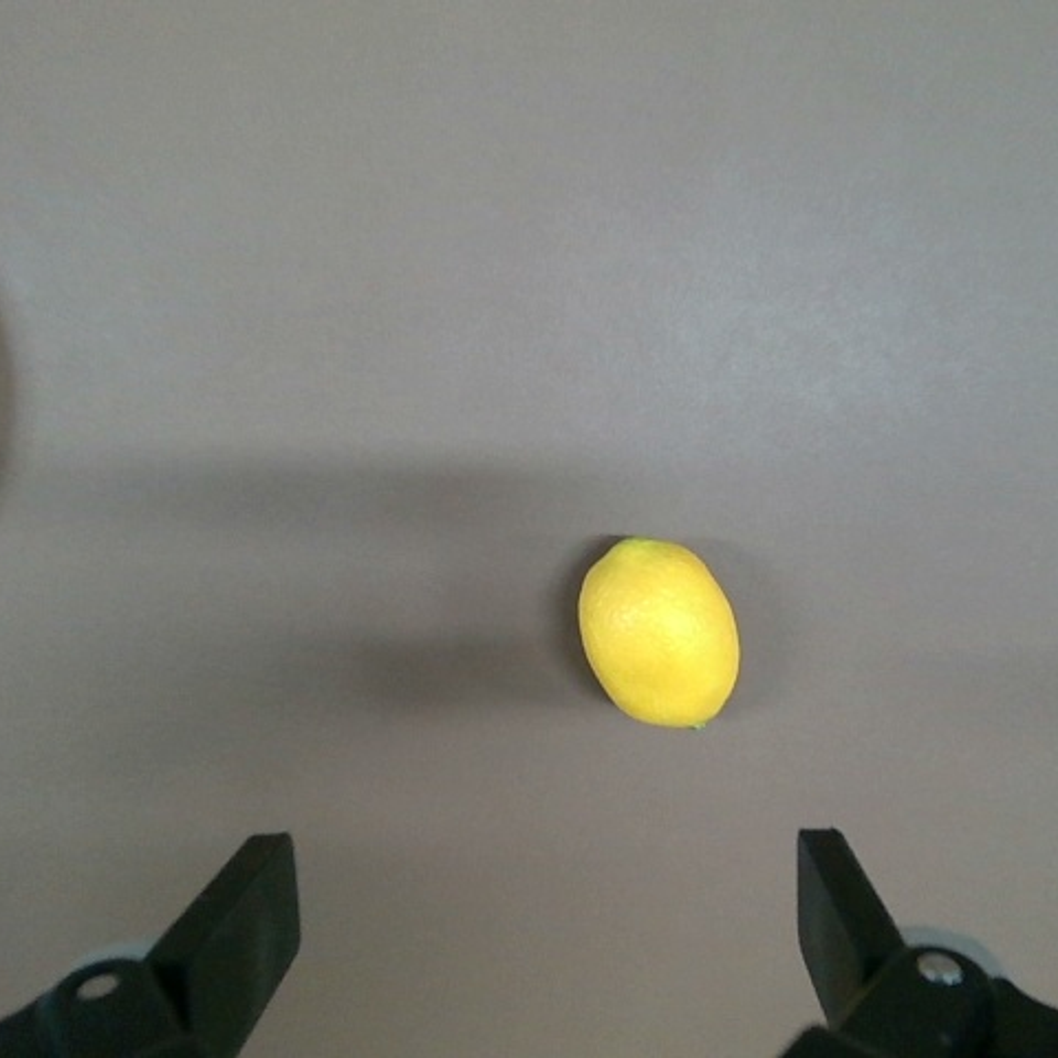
Before the grasp: does the lemon near column 657, row 633 fit within a 4 centimetres grip aperture?
nope
Estimate the camera's range to the lemon near column 657, row 633. Answer in cm.
approximately 33.5 centimetres
